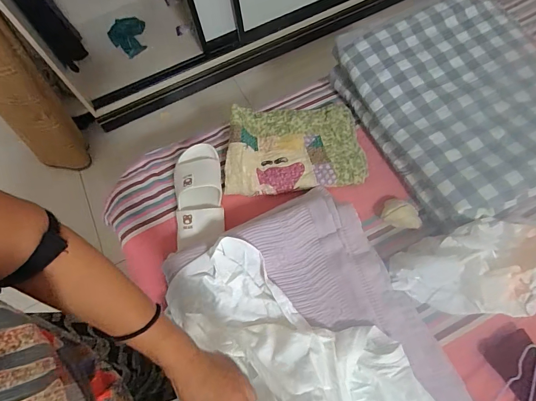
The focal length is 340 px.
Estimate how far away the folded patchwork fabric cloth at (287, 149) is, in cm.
80.3
